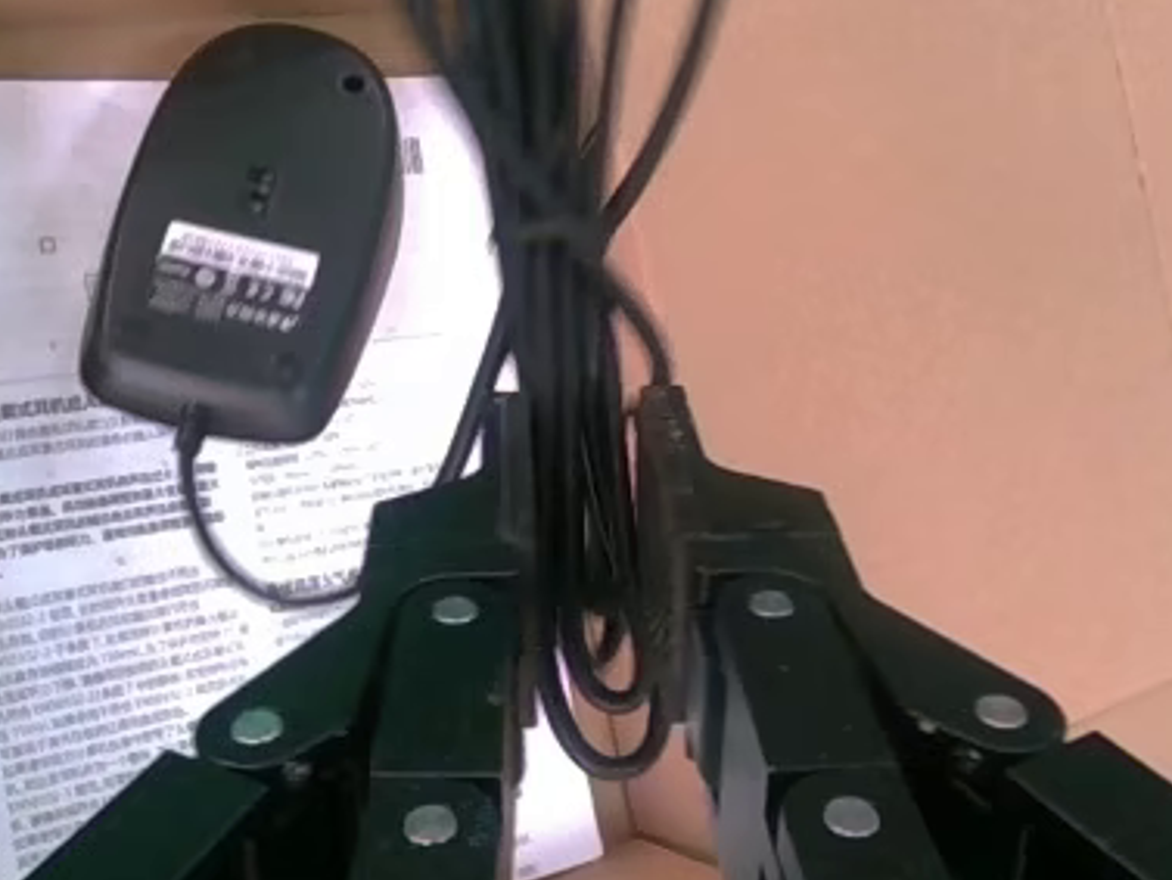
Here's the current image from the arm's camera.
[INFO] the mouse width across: 2.4 in
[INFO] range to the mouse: 11.4 in
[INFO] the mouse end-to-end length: 3.7 in
